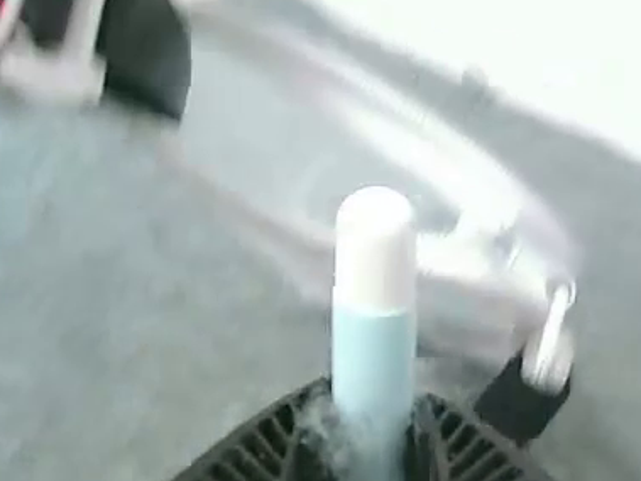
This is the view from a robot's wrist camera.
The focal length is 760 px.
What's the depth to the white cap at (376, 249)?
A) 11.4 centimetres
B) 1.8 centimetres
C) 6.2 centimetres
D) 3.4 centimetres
A
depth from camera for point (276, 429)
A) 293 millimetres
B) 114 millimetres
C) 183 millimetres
B
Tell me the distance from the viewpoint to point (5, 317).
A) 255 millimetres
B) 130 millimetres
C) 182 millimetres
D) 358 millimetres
D
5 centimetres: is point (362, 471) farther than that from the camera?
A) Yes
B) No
A
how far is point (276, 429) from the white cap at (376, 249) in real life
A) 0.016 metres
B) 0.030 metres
B
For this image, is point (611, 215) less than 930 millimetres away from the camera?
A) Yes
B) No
A
